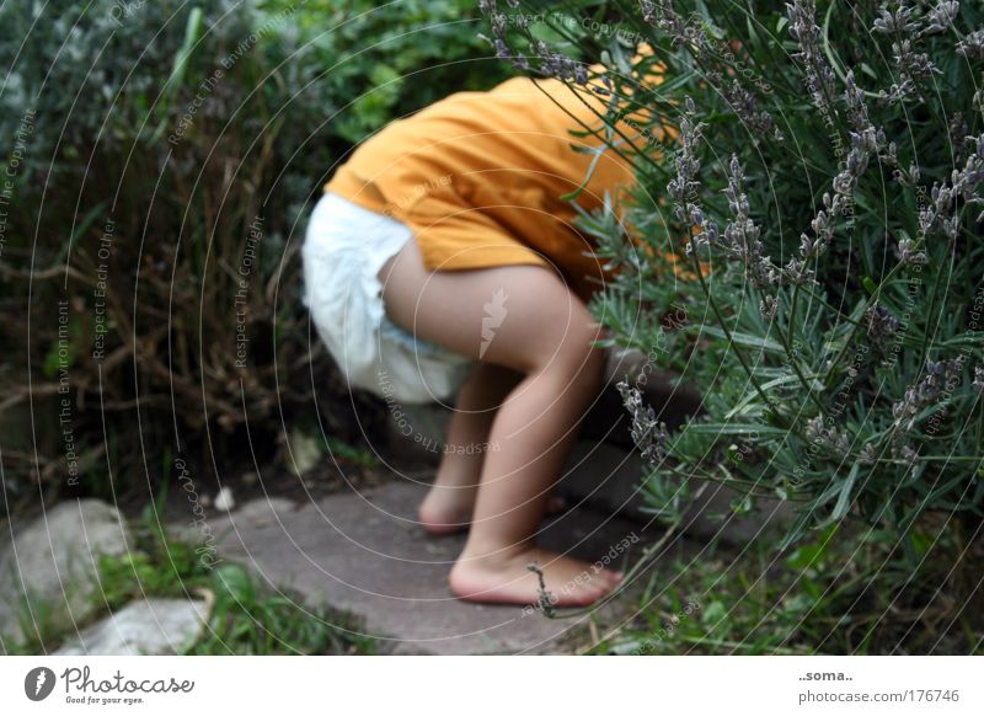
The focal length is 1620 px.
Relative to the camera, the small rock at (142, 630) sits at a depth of 127.8 centimetres.
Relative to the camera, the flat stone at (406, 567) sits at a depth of 138.3 centimetres.
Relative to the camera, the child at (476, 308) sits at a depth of 124.9 centimetres.
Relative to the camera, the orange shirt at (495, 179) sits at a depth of 124.9 centimetres.
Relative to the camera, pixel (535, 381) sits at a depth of 124.0 centimetres.
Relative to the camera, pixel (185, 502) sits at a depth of 152.2 centimetres.
